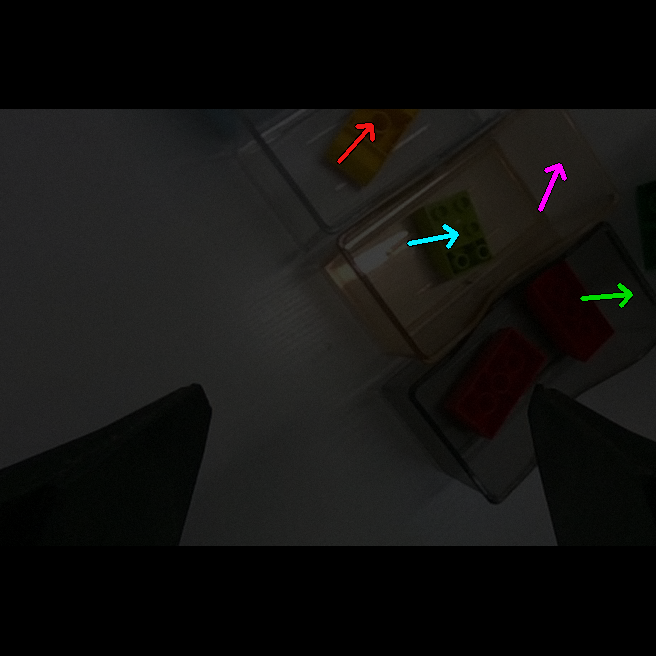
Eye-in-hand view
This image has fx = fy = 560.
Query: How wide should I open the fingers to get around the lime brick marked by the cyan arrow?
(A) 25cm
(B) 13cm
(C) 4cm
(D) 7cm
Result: (C)
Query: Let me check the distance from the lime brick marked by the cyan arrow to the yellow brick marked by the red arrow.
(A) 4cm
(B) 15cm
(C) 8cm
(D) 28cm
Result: (C)
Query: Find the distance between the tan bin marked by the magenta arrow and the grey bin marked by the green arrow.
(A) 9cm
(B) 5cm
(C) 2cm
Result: (A)
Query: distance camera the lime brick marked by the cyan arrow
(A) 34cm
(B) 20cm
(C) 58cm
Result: (A)
